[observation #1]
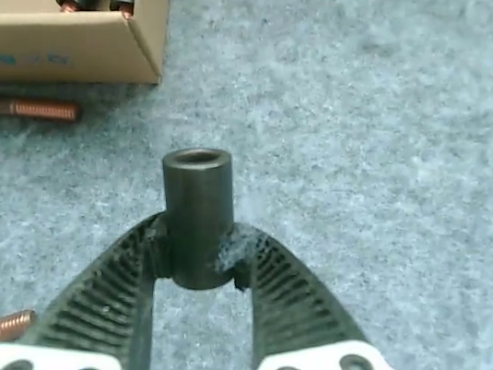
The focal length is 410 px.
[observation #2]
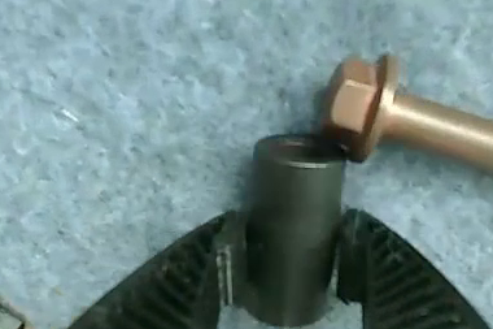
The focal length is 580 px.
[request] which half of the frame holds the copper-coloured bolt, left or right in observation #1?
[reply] left
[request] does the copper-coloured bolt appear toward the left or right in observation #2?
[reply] right
